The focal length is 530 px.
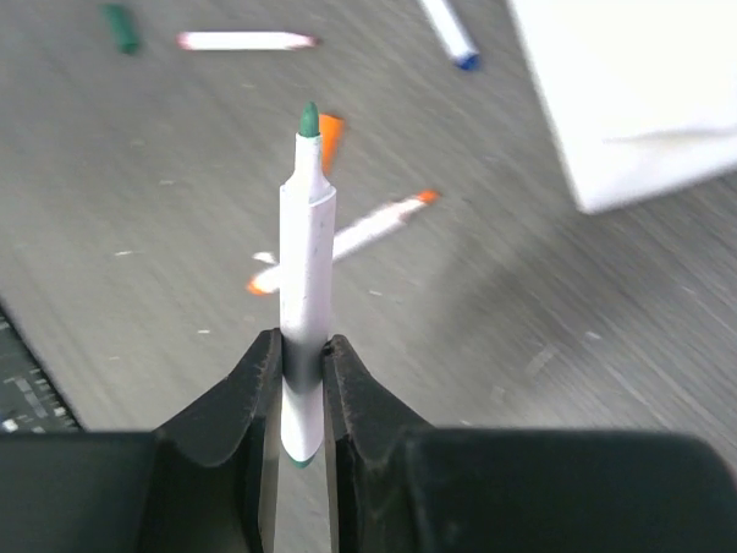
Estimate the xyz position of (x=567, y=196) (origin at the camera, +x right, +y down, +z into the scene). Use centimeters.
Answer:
(8.9, -3.6, 24.8)

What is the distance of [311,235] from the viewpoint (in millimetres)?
117

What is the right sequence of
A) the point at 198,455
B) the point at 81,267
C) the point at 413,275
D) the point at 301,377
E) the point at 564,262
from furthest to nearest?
the point at 81,267
the point at 413,275
the point at 564,262
the point at 301,377
the point at 198,455

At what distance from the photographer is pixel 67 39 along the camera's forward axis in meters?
0.33

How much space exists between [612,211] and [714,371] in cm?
7.9

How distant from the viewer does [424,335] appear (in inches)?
10.75

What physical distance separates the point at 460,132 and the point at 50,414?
339 mm

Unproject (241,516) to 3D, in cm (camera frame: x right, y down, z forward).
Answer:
(-1.6, 3.0, 6.3)

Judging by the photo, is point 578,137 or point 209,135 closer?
point 578,137

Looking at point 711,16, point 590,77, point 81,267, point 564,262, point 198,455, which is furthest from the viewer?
point 81,267

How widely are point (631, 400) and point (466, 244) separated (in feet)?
0.33

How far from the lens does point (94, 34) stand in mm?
326

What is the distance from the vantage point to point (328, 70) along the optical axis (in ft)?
0.91

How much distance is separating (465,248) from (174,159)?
18.2cm

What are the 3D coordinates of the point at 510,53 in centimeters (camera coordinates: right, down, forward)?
(6.4, -10.3, 25.1)

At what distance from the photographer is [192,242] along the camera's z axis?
0.31 metres

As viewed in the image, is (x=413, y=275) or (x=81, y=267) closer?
(x=413, y=275)

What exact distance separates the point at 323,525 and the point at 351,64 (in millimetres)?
253

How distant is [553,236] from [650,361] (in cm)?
6.8

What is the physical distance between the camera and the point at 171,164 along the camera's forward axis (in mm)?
313

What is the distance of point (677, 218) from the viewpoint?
0.24 meters

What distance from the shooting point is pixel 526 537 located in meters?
0.03

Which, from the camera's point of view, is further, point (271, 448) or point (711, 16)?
point (711, 16)
